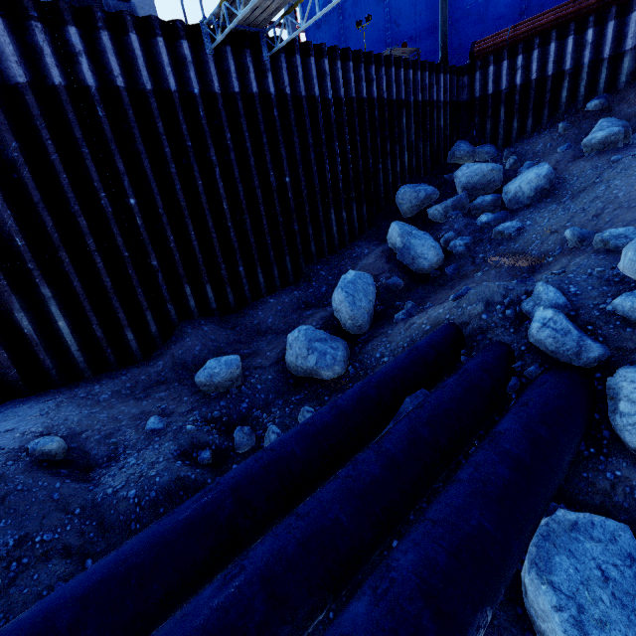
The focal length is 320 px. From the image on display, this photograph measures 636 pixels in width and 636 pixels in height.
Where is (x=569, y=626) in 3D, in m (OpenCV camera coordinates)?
(1.71, 2.10, 2.16)

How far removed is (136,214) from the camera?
672 centimetres

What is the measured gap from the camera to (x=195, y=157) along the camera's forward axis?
7.24m

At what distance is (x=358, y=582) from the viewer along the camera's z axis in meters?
3.16

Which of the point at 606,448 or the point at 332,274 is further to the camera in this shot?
the point at 332,274

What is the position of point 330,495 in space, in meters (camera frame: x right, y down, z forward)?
(0.11, 1.53, 2.74)

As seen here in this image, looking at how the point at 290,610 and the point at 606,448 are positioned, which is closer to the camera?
the point at 290,610

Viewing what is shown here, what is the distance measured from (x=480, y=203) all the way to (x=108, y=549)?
11415 mm

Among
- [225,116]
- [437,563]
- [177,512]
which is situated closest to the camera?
[437,563]

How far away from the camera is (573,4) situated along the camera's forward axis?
10.2 metres

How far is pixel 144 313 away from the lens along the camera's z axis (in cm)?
721

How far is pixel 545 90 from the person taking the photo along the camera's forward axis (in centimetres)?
1138

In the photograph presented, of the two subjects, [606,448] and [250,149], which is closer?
[606,448]

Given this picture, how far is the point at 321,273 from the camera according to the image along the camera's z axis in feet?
31.6

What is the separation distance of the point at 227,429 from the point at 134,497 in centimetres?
166

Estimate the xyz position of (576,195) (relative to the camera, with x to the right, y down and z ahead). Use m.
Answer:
(6.40, -3.04, 7.87)

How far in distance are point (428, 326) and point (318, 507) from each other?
13.1 feet

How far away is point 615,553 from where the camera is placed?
99.1 inches

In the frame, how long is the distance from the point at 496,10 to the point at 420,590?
942 inches

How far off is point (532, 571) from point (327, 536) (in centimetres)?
162

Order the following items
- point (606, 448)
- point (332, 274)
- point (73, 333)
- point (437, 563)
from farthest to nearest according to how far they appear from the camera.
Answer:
point (332, 274) → point (73, 333) → point (606, 448) → point (437, 563)

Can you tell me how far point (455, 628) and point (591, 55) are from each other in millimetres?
15480

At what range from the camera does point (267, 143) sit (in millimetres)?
8305
